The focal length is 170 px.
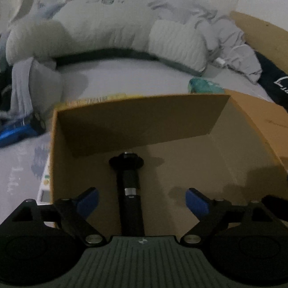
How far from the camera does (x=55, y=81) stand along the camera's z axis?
0.36m

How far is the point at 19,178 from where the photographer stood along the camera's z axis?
236 millimetres

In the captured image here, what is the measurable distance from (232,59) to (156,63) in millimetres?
462

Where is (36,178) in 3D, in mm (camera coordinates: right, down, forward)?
(-188, 58, 243)

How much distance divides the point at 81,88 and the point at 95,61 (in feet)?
0.71

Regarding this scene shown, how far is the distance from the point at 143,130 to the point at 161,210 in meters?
0.13

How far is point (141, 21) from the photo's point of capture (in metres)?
0.50

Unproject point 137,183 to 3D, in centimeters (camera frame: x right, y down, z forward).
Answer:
(-0.9, 5.8, 23.6)

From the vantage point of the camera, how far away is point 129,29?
1.633ft

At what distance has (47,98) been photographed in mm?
338

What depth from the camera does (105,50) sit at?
555mm

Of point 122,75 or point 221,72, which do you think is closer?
point 122,75

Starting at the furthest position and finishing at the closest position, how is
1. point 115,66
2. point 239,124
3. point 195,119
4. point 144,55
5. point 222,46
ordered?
point 222,46
point 144,55
point 115,66
point 195,119
point 239,124

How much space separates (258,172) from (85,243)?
277 mm

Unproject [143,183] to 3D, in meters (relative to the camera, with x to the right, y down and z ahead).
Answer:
(-0.001, 0.065, 0.265)

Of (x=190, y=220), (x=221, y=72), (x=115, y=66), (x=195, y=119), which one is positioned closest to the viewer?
(x=190, y=220)

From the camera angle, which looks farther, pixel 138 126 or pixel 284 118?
pixel 284 118

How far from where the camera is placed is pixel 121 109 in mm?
225

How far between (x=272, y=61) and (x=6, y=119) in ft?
4.63

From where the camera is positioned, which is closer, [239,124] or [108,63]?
[239,124]

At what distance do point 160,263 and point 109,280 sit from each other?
0.02 meters

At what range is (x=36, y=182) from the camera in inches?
9.36

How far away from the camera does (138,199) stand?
0.22m
